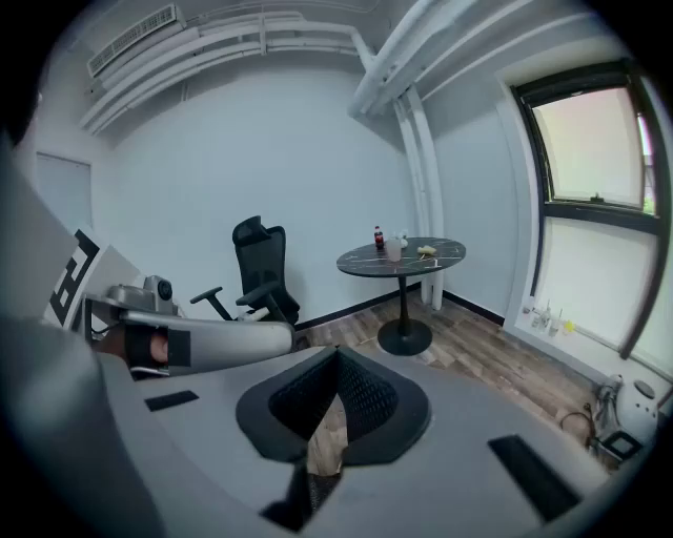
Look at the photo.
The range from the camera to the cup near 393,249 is 767 mm.
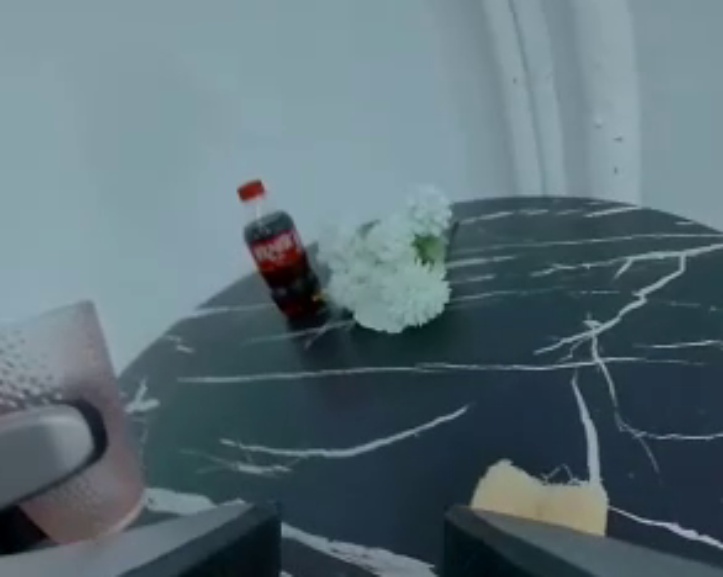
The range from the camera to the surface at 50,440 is 93 mm.
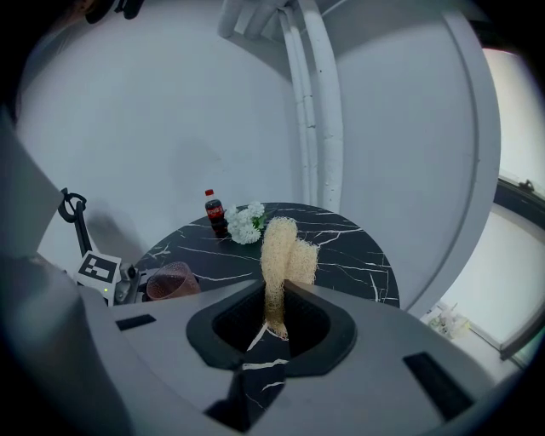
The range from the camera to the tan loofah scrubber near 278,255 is 107 mm.
